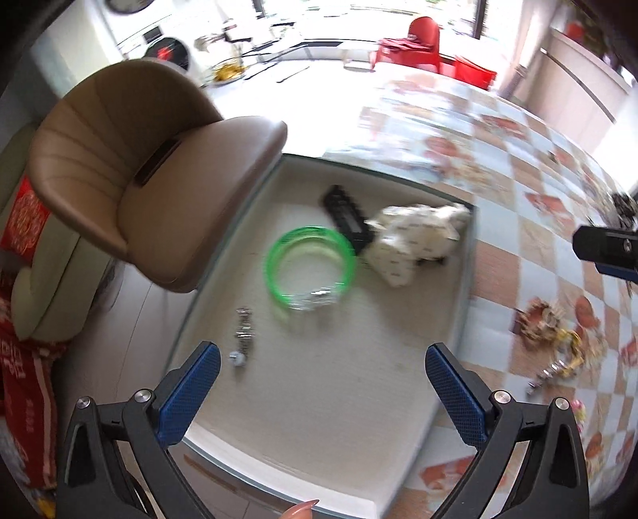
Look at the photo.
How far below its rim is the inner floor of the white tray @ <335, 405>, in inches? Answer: Approx. 1.0 inches.
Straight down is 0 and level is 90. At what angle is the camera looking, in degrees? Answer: Approx. 25°.
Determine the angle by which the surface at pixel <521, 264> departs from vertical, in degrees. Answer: Approx. 90°.
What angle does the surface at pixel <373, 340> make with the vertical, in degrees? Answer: Approx. 89°.
